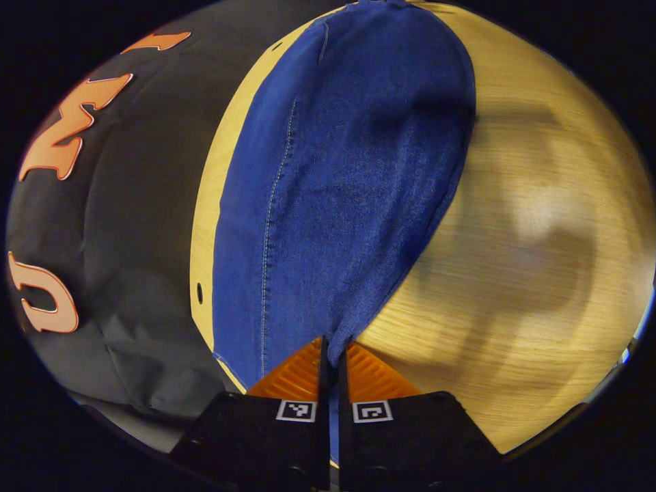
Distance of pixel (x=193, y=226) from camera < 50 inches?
Yes
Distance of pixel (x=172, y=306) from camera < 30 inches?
Yes
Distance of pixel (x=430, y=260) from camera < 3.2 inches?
No
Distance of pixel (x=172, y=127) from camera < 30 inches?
Yes
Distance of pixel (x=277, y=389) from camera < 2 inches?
No
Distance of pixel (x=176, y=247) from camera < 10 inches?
No
